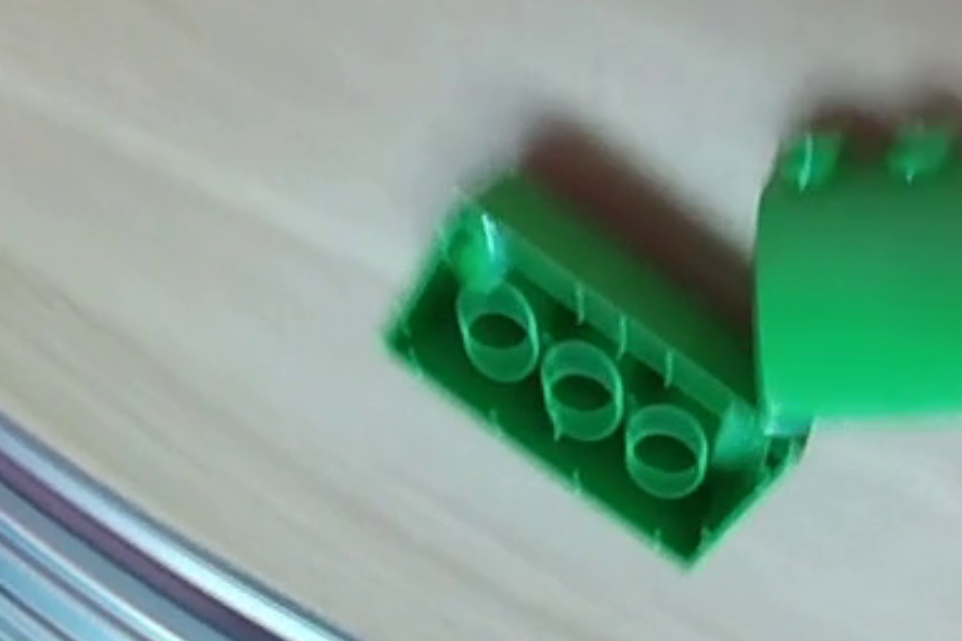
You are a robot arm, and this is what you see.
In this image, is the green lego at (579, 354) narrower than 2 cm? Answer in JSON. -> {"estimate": false}
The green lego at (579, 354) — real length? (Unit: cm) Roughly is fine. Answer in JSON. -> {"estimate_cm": 6}
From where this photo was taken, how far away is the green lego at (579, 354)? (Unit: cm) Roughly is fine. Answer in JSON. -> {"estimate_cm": 16}
